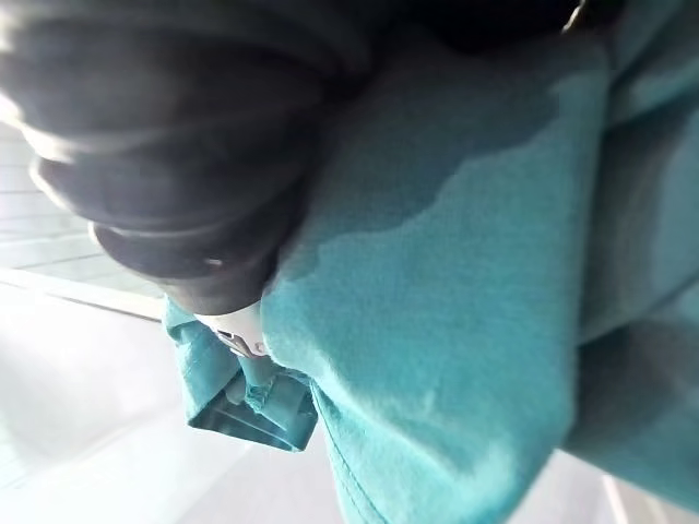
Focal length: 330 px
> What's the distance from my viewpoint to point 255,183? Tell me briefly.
Looks like 64 mm.
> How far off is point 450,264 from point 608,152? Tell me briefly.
Roughly 31 mm.
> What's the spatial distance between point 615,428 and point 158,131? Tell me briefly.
roughly 97 mm
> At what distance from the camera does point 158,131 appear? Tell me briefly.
About 52 mm from the camera.
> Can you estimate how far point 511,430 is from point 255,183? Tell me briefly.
Looks like 71 mm.
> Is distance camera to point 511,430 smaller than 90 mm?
Yep
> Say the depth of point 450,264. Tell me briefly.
The depth is 70 mm.
